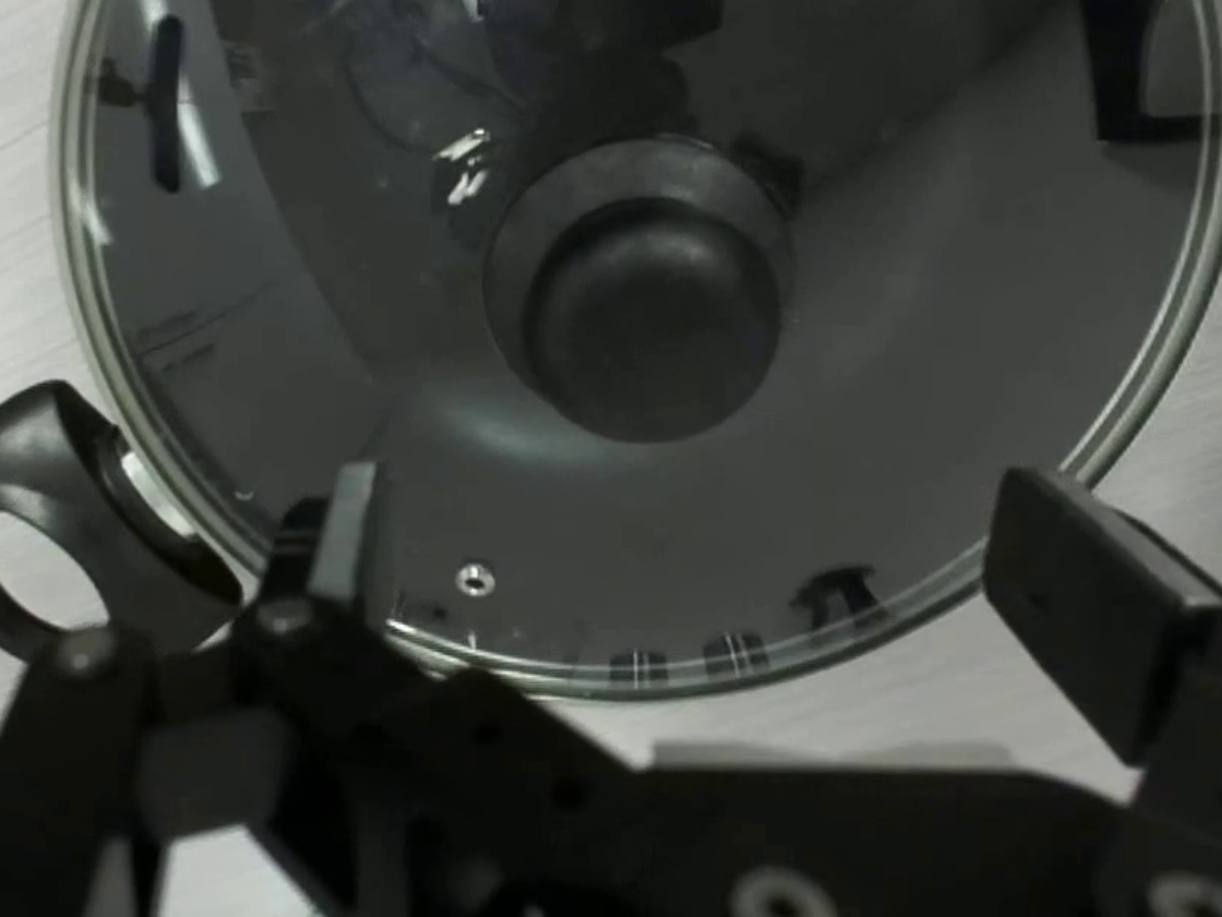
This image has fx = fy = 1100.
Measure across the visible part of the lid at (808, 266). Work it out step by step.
Real span ~ 25.5 cm
Edge pixels: (68, 266), (1216, 266)
Apparent span = 1216 - 68 = 1148 px
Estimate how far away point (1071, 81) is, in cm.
22.6
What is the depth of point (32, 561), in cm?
35.9
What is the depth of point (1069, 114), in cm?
22.9
